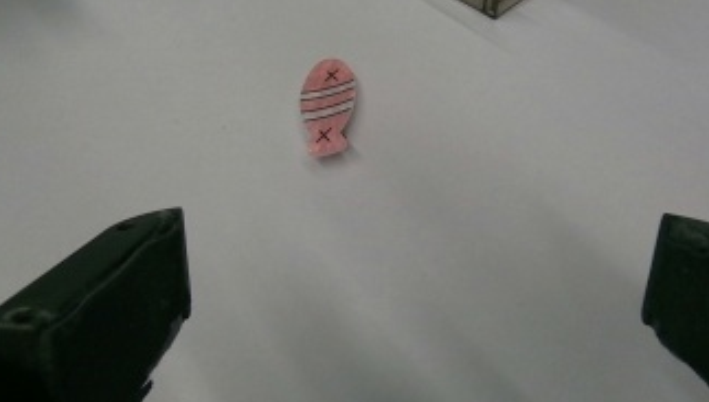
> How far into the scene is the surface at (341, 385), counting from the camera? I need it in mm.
Approx. 137 millimetres.
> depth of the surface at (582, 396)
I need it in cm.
Approx. 12.8 centimetres.
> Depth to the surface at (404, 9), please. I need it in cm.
Approx. 23.0 centimetres.
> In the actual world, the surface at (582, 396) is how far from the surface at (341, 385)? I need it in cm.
Approx. 6.6 centimetres.
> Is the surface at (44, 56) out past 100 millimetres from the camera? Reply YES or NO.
YES.
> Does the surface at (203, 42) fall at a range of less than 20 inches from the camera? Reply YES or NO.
YES.
